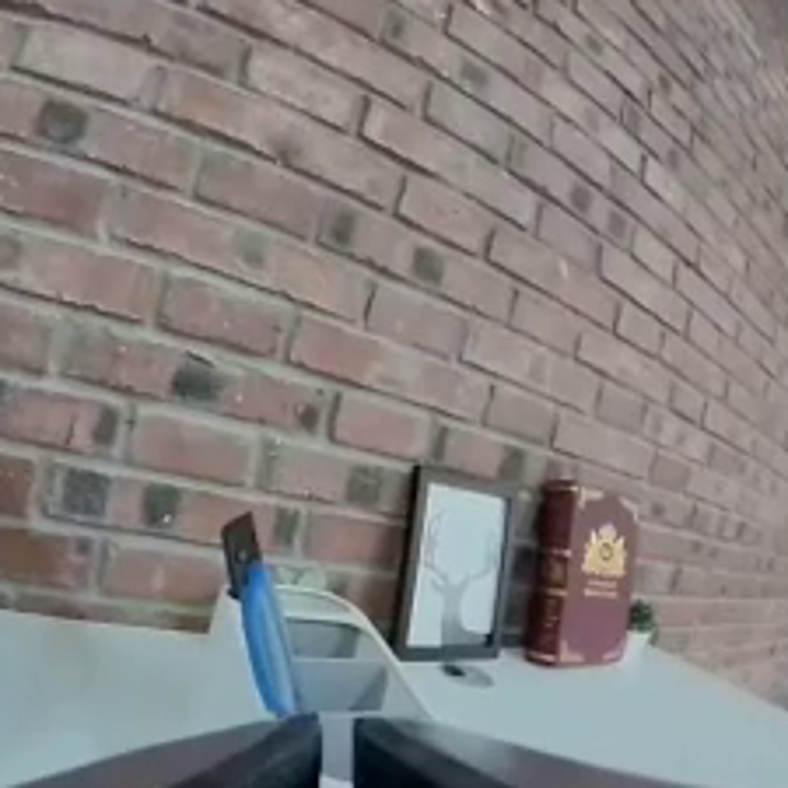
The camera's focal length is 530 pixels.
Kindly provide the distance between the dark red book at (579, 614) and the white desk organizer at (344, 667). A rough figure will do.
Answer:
43 centimeters
